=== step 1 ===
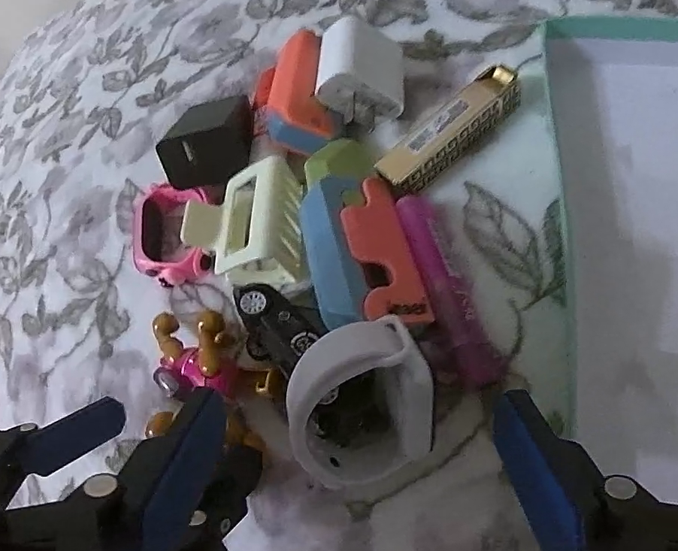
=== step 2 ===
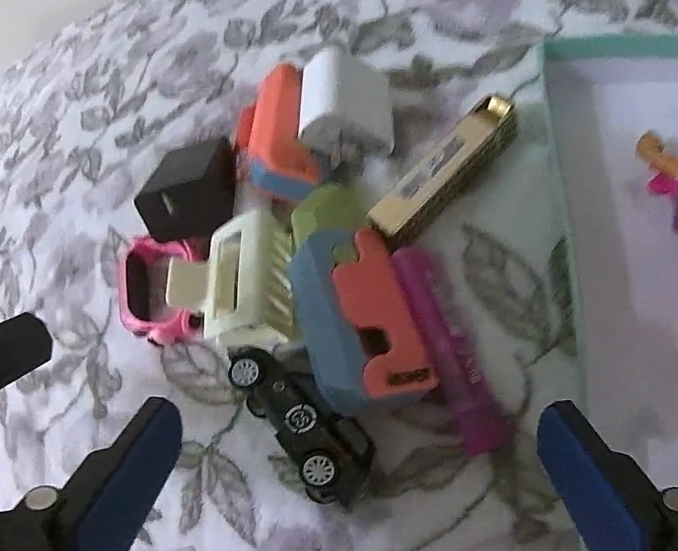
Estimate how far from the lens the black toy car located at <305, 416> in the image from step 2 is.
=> Around 152 millimetres.
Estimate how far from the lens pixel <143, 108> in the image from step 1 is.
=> It's roughly 313 millimetres from the lens.
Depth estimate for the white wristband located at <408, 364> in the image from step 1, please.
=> About 135 millimetres from the camera.
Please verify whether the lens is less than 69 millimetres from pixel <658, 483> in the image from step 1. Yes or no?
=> no
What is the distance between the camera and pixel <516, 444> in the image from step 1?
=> The depth is 101 millimetres.
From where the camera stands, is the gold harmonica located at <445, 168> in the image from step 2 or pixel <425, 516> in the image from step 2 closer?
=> That's pixel <425, 516> in the image from step 2.
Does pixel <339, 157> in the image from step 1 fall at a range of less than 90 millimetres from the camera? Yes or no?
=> no
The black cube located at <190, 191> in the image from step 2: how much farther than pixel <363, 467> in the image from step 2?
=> I'd say 60 millimetres.
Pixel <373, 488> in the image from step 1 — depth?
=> About 162 millimetres from the camera.
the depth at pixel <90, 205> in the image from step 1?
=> Pixel <90, 205> in the image from step 1 sits about 288 millimetres away.
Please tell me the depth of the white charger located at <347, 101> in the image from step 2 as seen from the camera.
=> The camera is 190 millimetres from the white charger located at <347, 101> in the image from step 2.
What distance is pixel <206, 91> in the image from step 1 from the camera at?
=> I'd estimate 276 millimetres.
